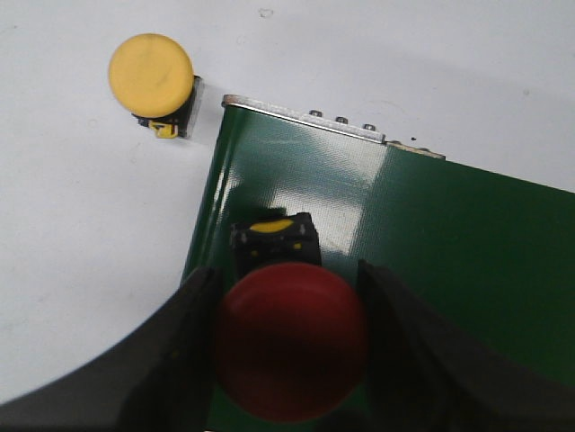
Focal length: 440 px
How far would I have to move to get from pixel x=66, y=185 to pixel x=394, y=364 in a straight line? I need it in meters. 0.244 meters
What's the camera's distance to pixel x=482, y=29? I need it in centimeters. 29.6 centimeters
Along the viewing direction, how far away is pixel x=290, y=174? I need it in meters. 0.213 meters
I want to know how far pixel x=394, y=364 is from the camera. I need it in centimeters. 8.5 centimeters
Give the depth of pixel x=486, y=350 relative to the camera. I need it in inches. 2.9 inches
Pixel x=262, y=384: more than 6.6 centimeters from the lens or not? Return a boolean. True
